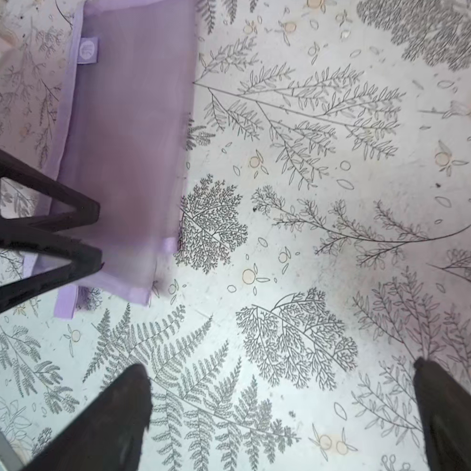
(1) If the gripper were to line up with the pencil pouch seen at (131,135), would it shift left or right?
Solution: left
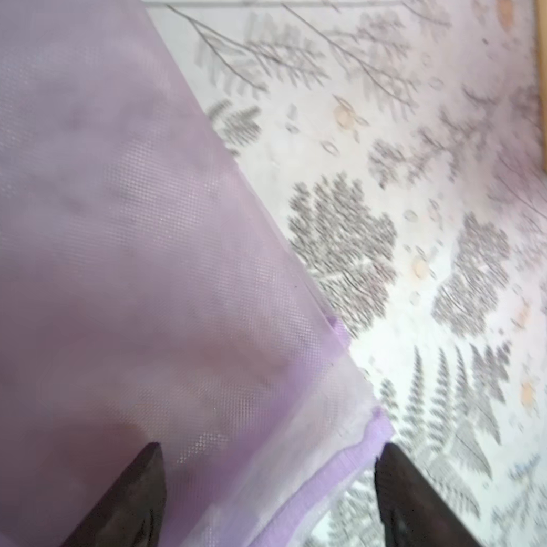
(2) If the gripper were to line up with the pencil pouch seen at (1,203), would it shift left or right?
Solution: left
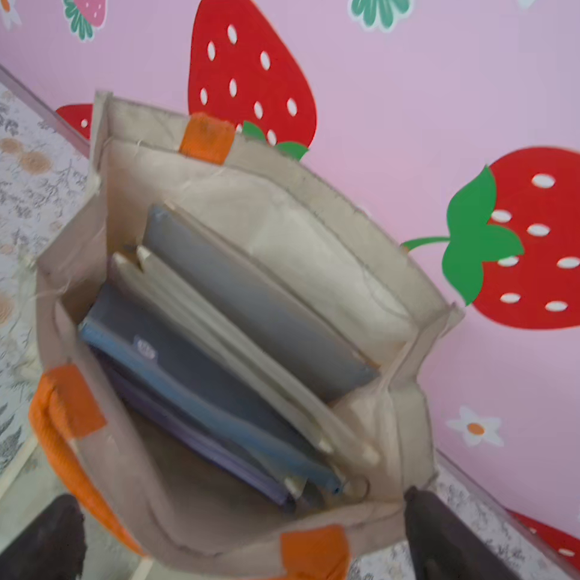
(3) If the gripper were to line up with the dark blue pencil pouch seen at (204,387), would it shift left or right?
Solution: left
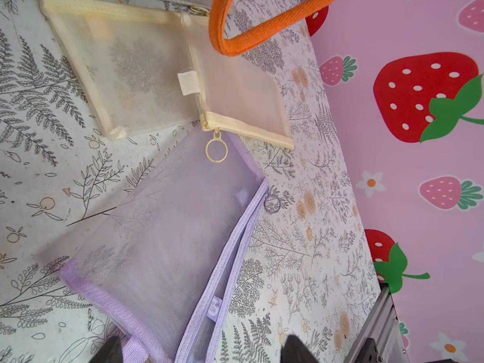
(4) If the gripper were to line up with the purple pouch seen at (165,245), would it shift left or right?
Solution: left
